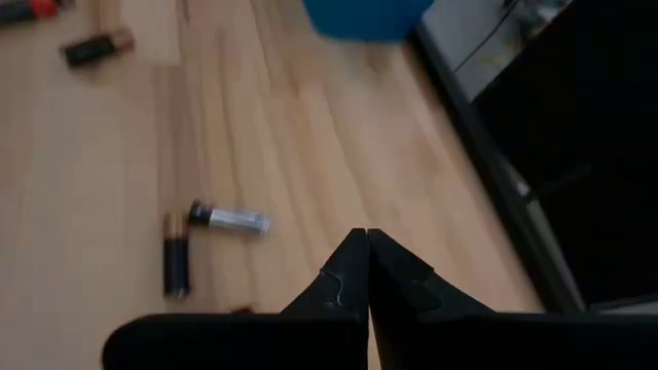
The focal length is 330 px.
depth excess of the spot at x=246, y=262 over the spot at x=186, y=331	175 millimeters.
